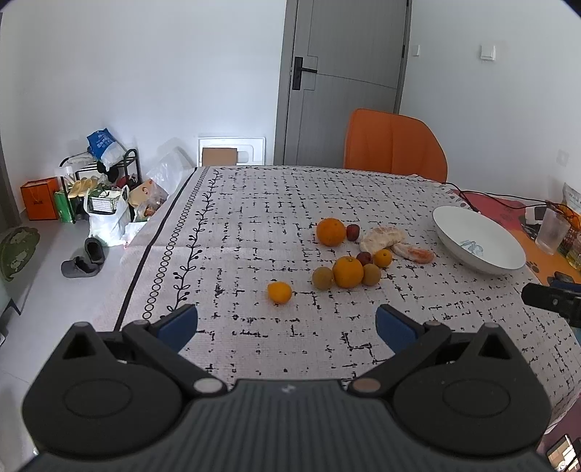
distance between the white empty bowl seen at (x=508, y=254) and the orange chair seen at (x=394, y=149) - 69cm
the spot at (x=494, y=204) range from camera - 67cm
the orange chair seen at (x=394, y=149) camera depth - 95cm
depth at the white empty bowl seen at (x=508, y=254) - 39cm
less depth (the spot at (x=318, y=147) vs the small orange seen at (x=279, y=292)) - the small orange seen at (x=279, y=292)
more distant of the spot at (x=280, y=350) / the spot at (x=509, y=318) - the spot at (x=509, y=318)
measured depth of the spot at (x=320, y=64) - 149cm
